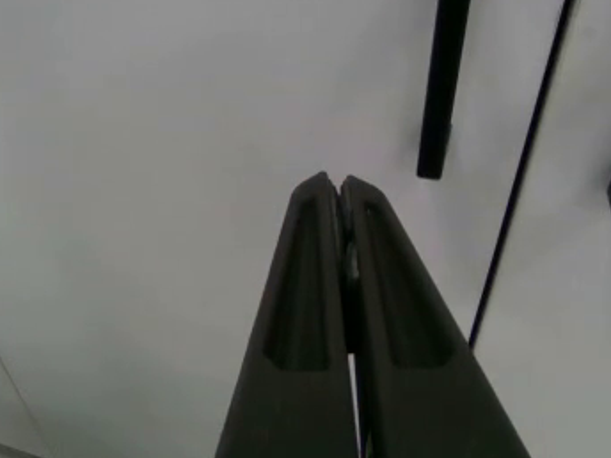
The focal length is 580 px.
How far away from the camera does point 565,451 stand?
39.6 cm

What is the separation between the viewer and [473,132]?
0.256 m

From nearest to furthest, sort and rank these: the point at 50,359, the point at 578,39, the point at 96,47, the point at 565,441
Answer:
the point at 578,39 → the point at 96,47 → the point at 565,441 → the point at 50,359

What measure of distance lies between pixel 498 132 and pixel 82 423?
497 millimetres

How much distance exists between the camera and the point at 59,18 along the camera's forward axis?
0.267 meters

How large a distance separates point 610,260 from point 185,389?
0.336 metres

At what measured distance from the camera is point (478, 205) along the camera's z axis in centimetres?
28.2

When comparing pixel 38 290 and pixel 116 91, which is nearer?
pixel 116 91

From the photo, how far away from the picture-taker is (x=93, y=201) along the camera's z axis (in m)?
0.348

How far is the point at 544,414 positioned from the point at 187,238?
0.826 ft

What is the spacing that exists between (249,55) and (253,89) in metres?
0.017

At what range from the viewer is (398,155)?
0.275 metres

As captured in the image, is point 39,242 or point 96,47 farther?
point 39,242

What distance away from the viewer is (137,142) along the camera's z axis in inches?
12.12

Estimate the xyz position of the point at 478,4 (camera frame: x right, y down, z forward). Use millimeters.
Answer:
(65, -85, 216)

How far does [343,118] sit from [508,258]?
0.362 ft

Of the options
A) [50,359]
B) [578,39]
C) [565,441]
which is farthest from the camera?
[50,359]

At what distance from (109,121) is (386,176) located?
0.487 ft

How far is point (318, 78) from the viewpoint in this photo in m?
0.258

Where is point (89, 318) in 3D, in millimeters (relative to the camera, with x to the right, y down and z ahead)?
(-165, 68, 438)

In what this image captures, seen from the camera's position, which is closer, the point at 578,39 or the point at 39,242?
the point at 578,39

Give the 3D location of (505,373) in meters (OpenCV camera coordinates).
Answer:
(0.121, 0.088, 0.354)

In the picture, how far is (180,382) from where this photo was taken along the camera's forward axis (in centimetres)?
47.1
